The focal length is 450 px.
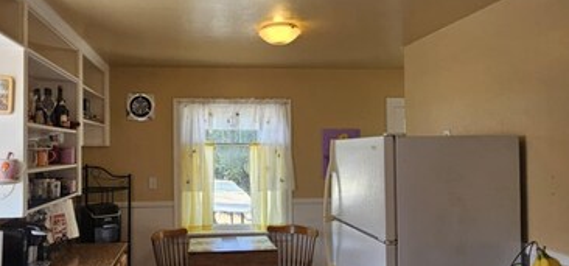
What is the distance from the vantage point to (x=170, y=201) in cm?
400

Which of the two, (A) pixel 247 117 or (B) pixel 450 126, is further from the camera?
(A) pixel 247 117

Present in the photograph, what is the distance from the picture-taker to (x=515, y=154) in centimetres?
226

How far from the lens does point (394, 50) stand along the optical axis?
3.65 m

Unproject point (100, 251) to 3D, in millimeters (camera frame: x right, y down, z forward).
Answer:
(-1184, 758, 2754)

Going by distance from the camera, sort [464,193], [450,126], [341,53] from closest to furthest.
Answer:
[464,193] < [450,126] < [341,53]

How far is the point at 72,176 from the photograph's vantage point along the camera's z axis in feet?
9.14

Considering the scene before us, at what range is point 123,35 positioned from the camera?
2.85 metres

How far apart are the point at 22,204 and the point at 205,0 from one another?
51.4 inches

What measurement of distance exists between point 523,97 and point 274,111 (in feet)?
7.48

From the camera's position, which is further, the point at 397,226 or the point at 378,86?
the point at 378,86

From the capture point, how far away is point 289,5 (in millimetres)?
2371

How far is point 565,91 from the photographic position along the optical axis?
206cm

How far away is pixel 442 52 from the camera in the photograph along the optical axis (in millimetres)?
2920

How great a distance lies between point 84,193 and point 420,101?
2786 mm

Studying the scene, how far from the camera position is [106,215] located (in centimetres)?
335

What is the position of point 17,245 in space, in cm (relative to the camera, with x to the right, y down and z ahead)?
(-137, 58, 217)

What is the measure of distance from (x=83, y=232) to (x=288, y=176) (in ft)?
6.06

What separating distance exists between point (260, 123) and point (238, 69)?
547 millimetres

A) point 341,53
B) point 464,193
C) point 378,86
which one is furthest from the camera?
point 378,86

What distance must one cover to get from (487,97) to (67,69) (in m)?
2.44

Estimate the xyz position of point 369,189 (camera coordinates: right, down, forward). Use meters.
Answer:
(0.41, 0.28, 2.26)
